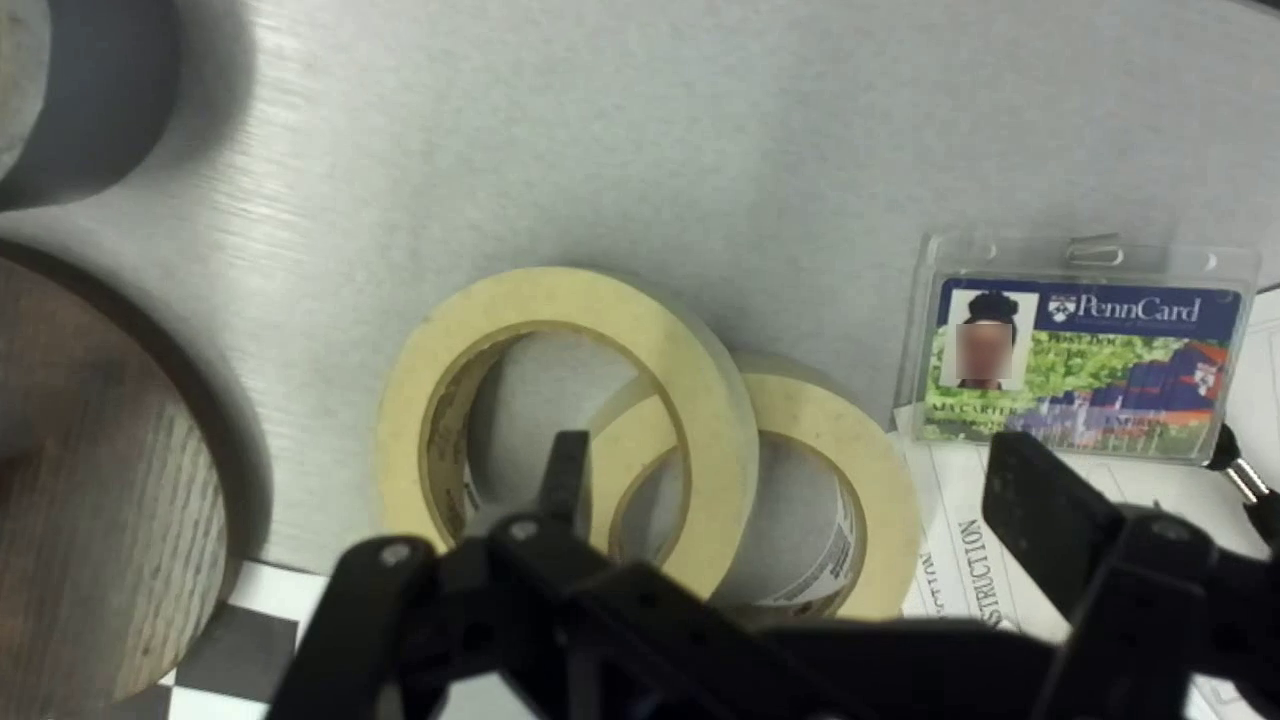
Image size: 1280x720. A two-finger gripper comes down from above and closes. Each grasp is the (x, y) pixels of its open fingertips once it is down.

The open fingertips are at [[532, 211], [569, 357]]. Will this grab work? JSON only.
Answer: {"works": true}

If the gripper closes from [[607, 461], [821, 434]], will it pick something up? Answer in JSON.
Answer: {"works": true}

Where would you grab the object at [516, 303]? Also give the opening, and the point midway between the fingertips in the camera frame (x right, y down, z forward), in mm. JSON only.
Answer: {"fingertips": [[546, 218], [561, 352]], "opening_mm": 40, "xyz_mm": [-26, -22, 216]}

